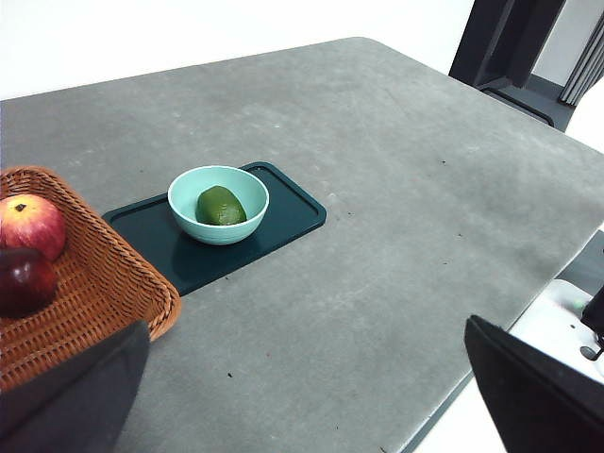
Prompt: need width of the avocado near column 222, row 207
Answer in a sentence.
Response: The avocado near column 222, row 207 is roughly 57 millimeters across.

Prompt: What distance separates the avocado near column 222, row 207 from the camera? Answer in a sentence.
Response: Looking through the camera, the avocado near column 222, row 207 is about 534 millimeters away.

